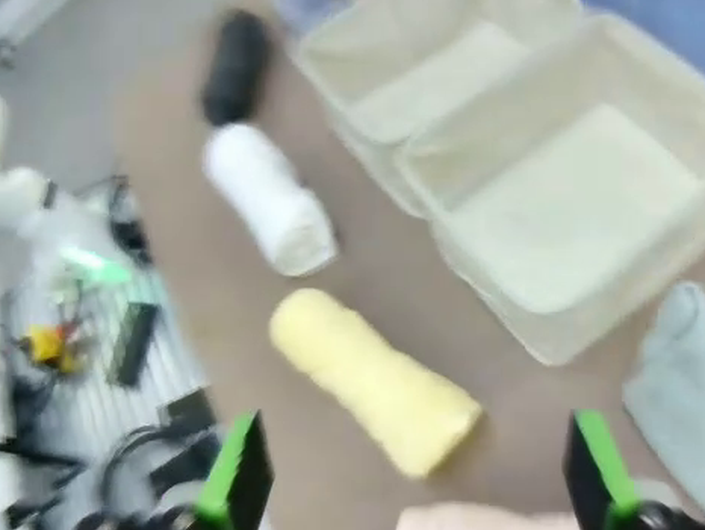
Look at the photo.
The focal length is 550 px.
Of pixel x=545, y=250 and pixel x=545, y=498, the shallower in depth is pixel x=545, y=498.
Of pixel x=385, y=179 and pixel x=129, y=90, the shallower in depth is pixel x=385, y=179.
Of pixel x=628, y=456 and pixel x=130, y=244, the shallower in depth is pixel x=628, y=456.
